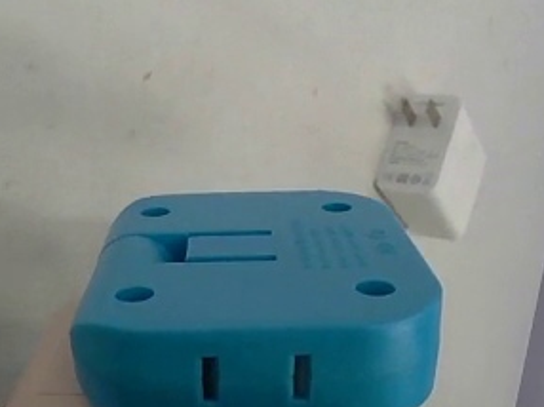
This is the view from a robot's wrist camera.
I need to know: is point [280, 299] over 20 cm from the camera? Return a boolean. False
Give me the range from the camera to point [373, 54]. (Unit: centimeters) Around 36 cm
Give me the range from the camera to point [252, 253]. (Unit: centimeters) Around 12 cm
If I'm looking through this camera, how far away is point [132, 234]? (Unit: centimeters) Around 13 cm
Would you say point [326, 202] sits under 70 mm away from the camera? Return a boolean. False
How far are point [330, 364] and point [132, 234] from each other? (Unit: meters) Around 0.05 m
